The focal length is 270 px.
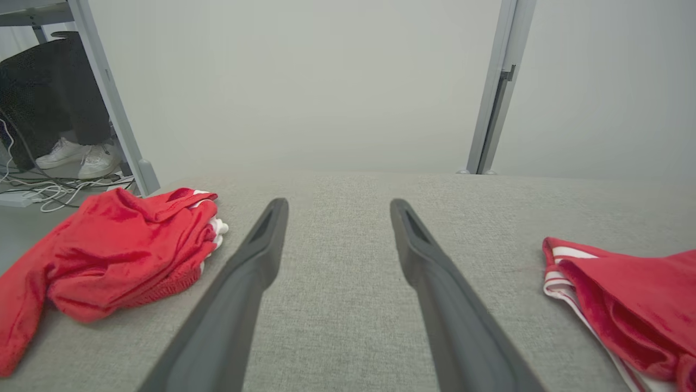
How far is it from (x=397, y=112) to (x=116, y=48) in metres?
0.743

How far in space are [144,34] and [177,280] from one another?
28.37 inches

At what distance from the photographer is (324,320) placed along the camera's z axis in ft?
0.659

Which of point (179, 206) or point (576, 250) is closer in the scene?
point (576, 250)

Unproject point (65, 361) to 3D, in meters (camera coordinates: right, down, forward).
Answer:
(-0.204, 0.126, 0.178)

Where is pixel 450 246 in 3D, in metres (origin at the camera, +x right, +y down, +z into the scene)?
(0.102, 0.058, 0.264)

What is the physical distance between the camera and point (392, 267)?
243mm

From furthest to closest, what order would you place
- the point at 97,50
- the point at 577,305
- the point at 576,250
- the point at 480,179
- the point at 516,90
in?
the point at 97,50 → the point at 516,90 → the point at 480,179 → the point at 576,250 → the point at 577,305

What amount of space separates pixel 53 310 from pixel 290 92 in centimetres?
58.3

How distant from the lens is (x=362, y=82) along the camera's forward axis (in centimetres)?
63.8

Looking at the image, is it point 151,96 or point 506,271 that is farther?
point 151,96

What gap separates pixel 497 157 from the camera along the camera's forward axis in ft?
2.283

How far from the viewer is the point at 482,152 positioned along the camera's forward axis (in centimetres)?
70.5

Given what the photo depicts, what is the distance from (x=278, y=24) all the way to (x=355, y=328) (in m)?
0.643

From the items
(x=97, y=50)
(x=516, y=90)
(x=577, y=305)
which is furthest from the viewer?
(x=97, y=50)

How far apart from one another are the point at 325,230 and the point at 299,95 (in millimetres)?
478

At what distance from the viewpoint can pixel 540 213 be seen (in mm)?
314

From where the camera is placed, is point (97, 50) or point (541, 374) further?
point (97, 50)

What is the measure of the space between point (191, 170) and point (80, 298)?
715mm

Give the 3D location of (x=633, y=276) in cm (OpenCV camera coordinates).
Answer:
(21.7, 6.7, 19.2)

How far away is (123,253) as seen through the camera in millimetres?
204

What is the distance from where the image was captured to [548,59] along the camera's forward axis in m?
0.573

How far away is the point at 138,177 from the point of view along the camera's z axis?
0.858 meters
